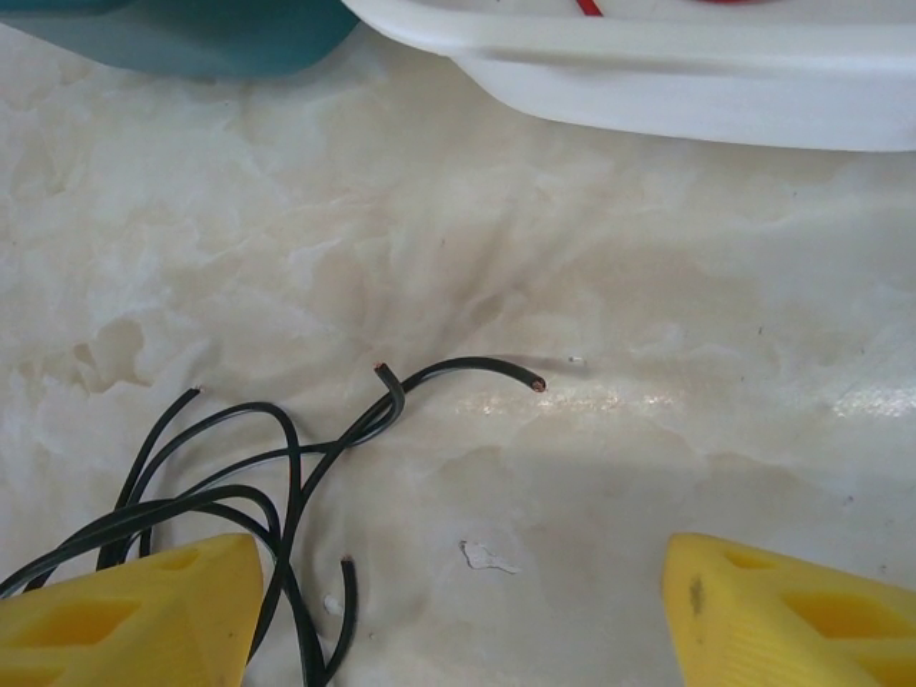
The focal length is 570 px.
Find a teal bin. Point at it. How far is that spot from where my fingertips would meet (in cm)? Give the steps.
Where the fingertips would meet: pixel (462, 562), depth ≈ 9.3 cm
Teal bin: pixel (244, 39), depth ≈ 14.9 cm
Ahead = object depth - fingertip depth = 14.9 - 9.3 = 5.6 cm
Right of the fingertips ≈ -5.8 cm
Down from the fingertips ≈ -11.8 cm
Total distance = √(ahead² + right² + down²) = √(5.6² + (-5.8)² + (-11.8)²) = 14.3 cm
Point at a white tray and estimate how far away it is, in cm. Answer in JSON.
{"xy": [777, 72], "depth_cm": 7.2}
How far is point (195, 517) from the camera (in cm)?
19.4
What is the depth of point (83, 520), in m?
0.217
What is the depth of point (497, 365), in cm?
15.2
